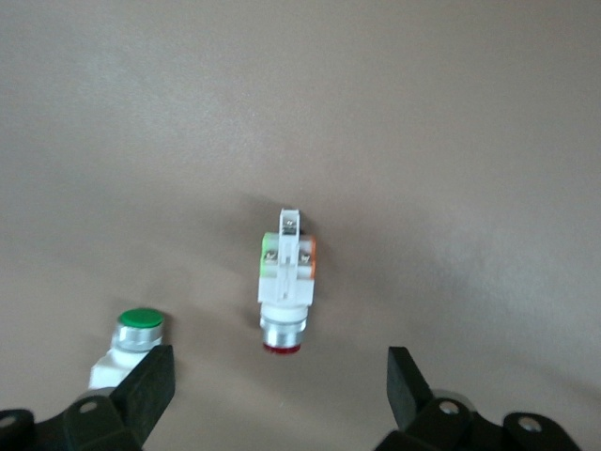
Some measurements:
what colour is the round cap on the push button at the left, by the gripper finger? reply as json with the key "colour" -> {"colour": "green"}
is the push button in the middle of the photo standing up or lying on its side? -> lying on its side
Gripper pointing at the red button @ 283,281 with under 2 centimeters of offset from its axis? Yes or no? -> no
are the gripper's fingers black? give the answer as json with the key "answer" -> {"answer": "yes"}
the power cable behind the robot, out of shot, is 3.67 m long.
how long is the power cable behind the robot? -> the power cable is 3.67 m long.
